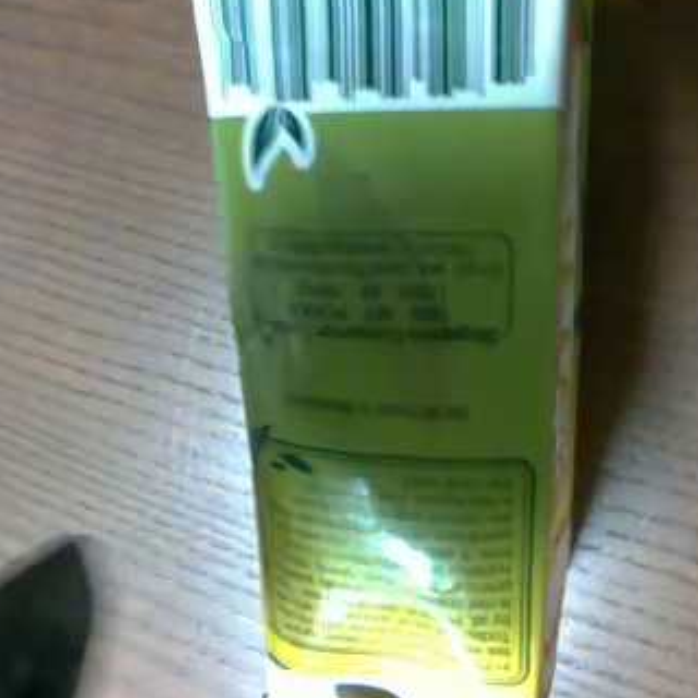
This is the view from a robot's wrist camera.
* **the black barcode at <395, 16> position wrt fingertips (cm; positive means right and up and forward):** (-0.1, 7.0, -0.3)
